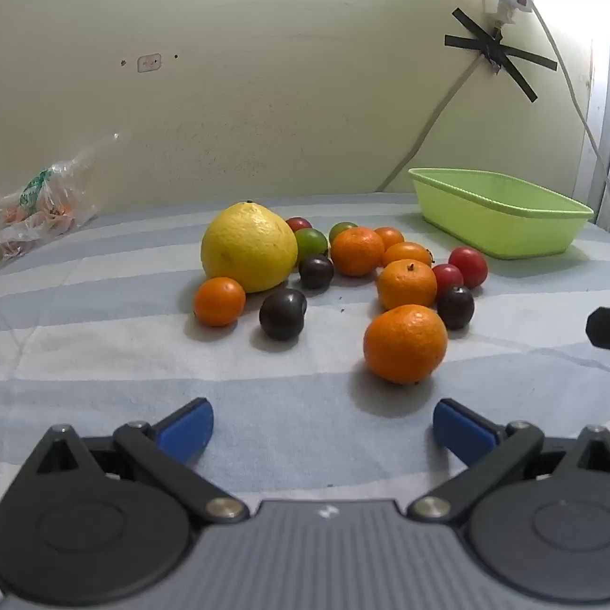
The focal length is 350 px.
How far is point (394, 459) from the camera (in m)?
0.139
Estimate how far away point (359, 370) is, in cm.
18.2
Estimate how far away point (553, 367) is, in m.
0.181
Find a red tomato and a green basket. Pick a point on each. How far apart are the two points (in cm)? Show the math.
Red tomato: pixel (467, 259), depth ≈ 23.9 cm
Green basket: pixel (506, 217), depth ≈ 26.0 cm
Offset in the image plane ≈ 6.6 cm
Depth offset = 26.0 - 23.9 = 2.1 cm
Straight-line distance = sqrt(offset in the image plane^2 + depth offset^2) = sqrt(6.6^2 + 2.1^2) = 6.9 cm
